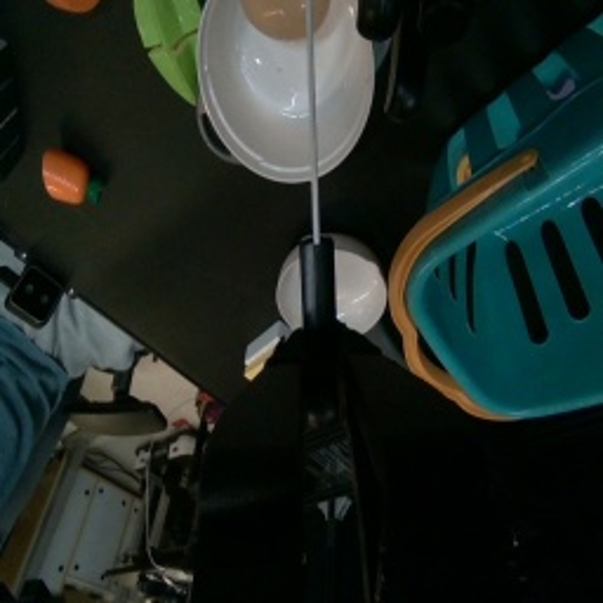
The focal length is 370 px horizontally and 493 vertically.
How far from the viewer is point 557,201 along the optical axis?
32.9 centimetres

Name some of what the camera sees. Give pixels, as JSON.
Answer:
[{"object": "knife", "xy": [314, 130]}]

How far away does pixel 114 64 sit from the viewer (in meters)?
0.302

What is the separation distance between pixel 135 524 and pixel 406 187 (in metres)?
3.128

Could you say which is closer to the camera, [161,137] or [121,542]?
[161,137]

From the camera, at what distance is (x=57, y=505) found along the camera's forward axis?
2.388 meters

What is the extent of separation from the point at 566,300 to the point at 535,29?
0.539 feet

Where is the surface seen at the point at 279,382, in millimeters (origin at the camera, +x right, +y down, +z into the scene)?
(-6, 17, 101)

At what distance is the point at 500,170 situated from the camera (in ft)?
0.638

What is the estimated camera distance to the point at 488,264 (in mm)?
354

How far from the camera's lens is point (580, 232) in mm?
318

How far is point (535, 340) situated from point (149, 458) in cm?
242.4

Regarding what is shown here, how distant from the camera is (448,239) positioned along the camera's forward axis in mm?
209

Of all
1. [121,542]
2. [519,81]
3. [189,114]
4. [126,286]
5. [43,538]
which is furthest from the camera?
[121,542]

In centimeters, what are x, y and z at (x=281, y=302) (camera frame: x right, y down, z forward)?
(-2.3, 0.2, 40.4)

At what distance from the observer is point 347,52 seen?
273 millimetres

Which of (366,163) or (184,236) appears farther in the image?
(184,236)

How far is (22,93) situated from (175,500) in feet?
7.484
